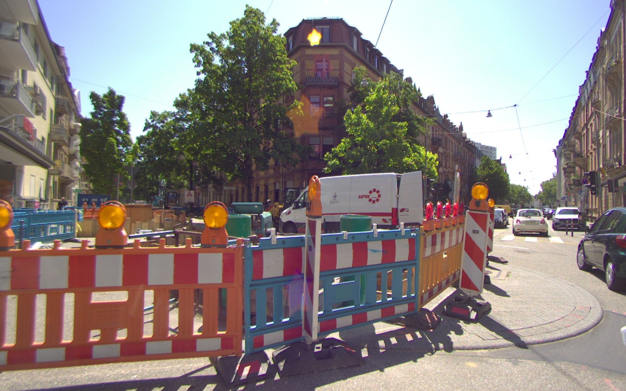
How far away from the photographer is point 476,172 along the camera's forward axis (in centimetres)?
7905

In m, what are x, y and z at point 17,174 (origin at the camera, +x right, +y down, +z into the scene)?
(-17.40, -1.20, 19.68)

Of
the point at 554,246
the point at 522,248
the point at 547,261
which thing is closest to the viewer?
the point at 547,261

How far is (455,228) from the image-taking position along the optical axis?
193 inches

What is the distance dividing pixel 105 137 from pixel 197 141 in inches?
398

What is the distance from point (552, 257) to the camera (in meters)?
9.79

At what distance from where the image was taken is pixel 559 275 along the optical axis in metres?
6.82

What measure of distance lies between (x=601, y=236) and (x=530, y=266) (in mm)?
1547

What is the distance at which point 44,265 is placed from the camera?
25.2 feet

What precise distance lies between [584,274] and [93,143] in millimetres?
36650

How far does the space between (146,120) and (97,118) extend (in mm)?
9837

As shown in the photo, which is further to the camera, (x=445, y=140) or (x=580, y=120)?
(x=445, y=140)

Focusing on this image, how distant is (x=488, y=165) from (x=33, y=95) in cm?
8219

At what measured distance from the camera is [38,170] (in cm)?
2631

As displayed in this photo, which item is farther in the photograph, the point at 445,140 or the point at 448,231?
the point at 445,140

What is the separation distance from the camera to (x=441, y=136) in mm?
63121

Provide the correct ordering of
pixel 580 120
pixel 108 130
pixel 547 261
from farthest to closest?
pixel 580 120
pixel 108 130
pixel 547 261

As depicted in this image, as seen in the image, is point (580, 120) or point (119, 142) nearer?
point (119, 142)

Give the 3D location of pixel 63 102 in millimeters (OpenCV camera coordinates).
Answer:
(-25965, -9344, 34817)

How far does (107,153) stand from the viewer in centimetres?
3192

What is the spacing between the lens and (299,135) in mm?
31578

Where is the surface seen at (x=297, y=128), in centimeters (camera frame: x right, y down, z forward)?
(-120, -517, 2668)

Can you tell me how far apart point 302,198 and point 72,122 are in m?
45.7
